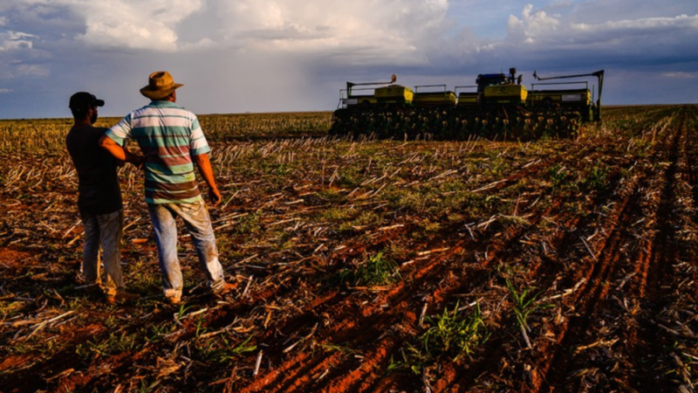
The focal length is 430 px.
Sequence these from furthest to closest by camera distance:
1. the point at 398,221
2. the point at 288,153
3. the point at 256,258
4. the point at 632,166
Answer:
1. the point at 288,153
2. the point at 632,166
3. the point at 398,221
4. the point at 256,258

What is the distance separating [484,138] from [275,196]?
13.3 metres

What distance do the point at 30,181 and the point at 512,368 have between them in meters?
12.2

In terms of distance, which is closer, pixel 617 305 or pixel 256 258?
pixel 617 305

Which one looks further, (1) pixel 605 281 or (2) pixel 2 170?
(2) pixel 2 170

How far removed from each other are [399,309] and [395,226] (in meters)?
2.65

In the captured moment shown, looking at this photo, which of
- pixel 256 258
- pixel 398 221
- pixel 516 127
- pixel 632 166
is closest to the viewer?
pixel 256 258

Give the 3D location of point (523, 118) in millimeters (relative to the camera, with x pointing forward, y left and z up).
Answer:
(19125, -7843, 3501)

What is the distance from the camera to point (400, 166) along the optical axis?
40.2ft

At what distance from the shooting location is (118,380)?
10.7 feet

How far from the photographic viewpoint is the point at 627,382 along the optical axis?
10.2 ft

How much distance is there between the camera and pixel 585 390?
3.04 metres

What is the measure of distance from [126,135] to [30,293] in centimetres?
235

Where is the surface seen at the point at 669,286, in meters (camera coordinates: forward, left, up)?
(4.52, -3.40, -0.95)

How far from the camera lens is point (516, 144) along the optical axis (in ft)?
56.1

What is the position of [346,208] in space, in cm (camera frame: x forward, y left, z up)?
(803, 4, -22)

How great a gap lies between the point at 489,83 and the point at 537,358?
2097cm

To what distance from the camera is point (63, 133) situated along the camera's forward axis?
2669cm

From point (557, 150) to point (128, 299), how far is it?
1439cm

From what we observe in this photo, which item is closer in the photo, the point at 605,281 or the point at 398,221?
the point at 605,281

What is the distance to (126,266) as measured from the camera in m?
5.55

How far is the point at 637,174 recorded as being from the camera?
10242mm

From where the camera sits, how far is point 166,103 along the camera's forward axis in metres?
4.15
